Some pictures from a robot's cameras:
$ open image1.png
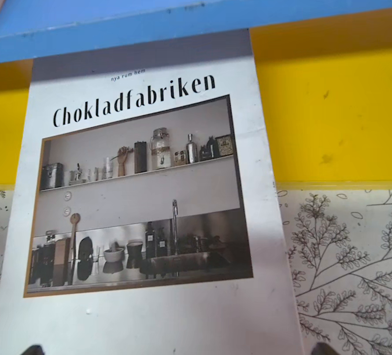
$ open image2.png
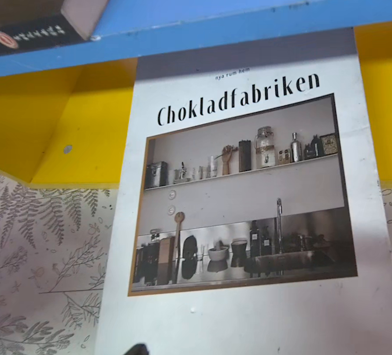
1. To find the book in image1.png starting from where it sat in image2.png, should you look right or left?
left
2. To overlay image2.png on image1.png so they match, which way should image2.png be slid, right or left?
left
